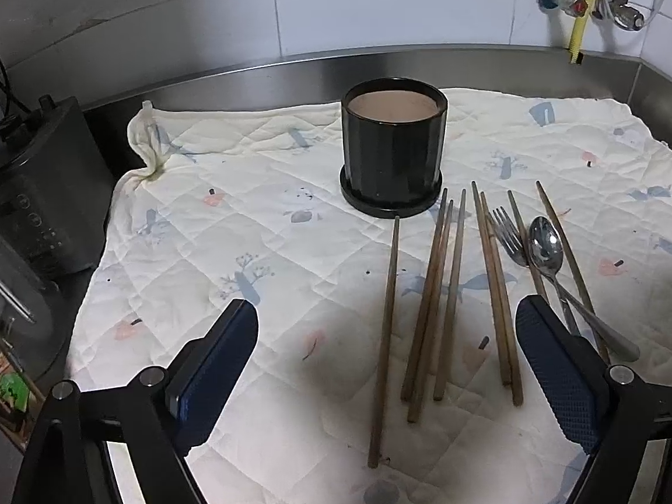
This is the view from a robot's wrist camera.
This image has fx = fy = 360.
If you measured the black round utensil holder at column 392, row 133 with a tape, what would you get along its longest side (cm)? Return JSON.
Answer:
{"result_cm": 15.1}
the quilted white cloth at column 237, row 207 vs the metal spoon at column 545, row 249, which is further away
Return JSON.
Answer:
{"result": "quilted white cloth"}
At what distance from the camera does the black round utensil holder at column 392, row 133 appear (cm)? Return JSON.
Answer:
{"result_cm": 30.8}
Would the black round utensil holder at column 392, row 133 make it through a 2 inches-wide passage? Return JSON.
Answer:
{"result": false}
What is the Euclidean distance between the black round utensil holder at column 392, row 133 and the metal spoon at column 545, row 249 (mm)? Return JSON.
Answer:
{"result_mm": 175}
